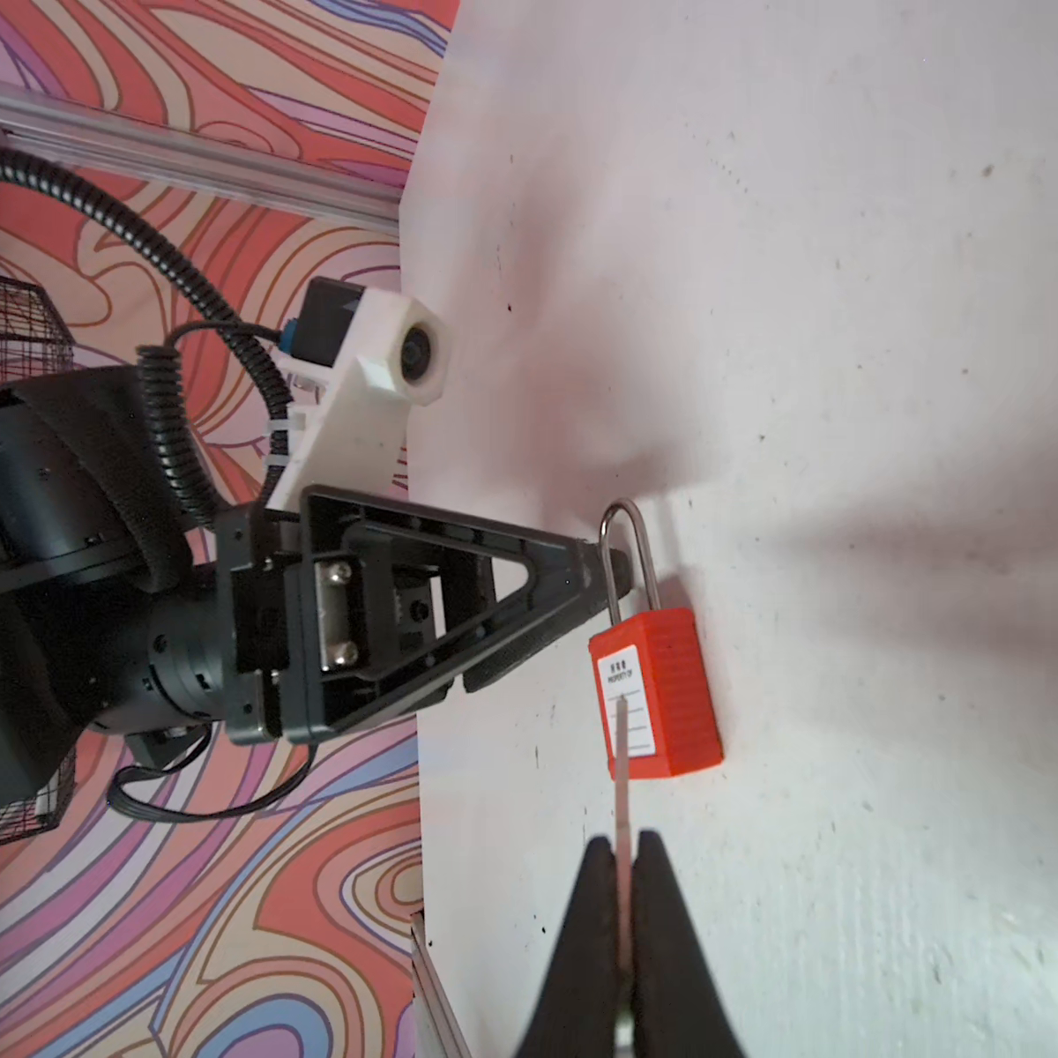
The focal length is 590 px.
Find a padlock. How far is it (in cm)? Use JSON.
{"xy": [646, 655], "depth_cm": 17.5}
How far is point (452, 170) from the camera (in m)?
0.440
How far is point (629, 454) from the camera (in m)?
0.222
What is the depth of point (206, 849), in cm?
55.9
